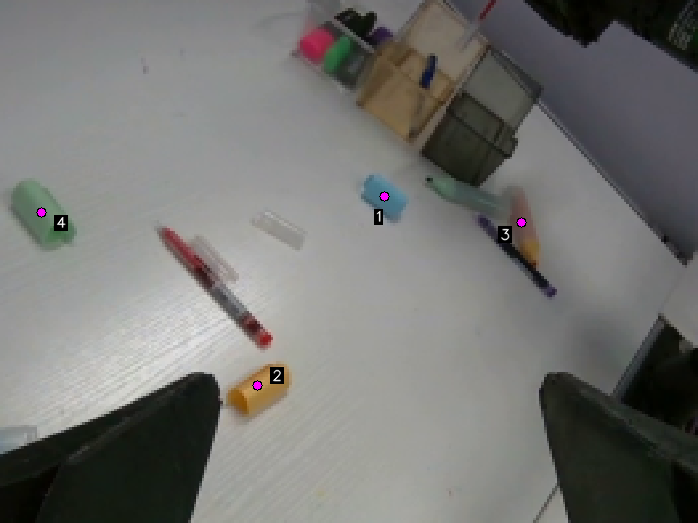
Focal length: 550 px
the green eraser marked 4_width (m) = 0.027
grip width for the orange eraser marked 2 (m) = 0.025
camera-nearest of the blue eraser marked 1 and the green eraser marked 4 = green eraser
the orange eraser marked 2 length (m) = 0.044
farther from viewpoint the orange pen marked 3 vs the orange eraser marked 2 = orange pen
